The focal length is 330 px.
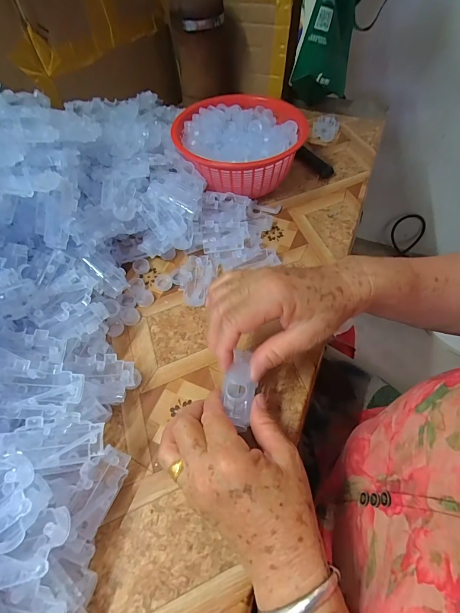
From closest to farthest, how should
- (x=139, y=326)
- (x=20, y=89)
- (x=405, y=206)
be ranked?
(x=139, y=326) → (x=20, y=89) → (x=405, y=206)

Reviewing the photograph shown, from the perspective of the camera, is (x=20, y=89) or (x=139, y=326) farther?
(x=20, y=89)

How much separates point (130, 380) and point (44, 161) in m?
0.247

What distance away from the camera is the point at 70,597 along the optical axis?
222mm

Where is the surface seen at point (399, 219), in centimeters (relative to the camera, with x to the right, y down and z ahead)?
(68.8, -35.3, 135.0)

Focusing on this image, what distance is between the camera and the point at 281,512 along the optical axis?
221 millimetres

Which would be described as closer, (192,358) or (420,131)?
(192,358)

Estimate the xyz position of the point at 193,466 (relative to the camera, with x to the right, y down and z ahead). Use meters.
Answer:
(-0.027, 0.116, 0.242)

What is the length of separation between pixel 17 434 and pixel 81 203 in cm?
28.1

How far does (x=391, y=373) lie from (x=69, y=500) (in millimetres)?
1151

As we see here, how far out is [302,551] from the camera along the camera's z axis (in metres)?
0.215

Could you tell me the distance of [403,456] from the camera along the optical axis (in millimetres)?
275

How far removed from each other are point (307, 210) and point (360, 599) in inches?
16.88

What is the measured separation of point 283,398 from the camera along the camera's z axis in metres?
0.322

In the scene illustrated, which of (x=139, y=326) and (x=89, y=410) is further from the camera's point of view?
(x=139, y=326)

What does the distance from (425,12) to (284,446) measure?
86.7 cm

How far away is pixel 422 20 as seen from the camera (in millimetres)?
674

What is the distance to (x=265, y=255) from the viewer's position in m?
0.414

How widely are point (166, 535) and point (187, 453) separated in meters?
0.074

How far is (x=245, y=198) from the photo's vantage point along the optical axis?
0.462 meters

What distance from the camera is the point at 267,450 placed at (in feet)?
0.844

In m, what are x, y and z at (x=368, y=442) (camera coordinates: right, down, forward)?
(0.137, 0.135, 0.329)

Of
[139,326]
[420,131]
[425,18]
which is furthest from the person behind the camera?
[420,131]
